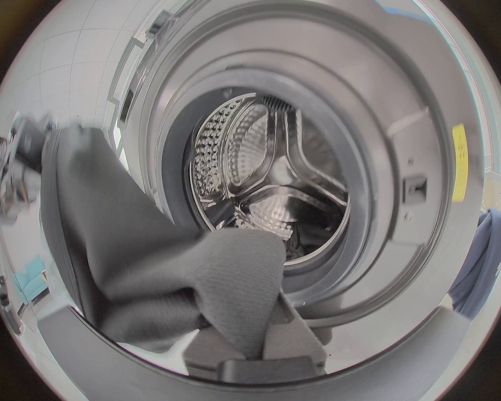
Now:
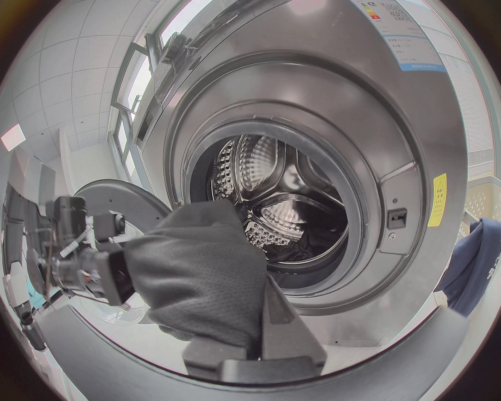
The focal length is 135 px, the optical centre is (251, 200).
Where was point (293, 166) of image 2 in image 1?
[283, 157]
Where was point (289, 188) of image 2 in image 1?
[279, 180]
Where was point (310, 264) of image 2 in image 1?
[301, 264]
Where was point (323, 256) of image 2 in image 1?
[316, 255]
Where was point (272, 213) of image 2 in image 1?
[261, 211]
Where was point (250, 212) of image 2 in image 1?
[238, 209]
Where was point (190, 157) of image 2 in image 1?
[162, 131]
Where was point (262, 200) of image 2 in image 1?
[251, 195]
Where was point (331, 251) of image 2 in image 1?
[326, 248]
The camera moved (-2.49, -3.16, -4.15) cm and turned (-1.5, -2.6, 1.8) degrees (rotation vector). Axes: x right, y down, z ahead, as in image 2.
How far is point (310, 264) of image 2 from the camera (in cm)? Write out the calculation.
Match in image 1: (301, 264)
Lens distortion: too large to triangulate
Depth ≈ 25.3 cm
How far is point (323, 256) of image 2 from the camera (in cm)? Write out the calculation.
Match in image 1: (316, 255)
Lens distortion: too large to triangulate
Depth ≈ 23.8 cm
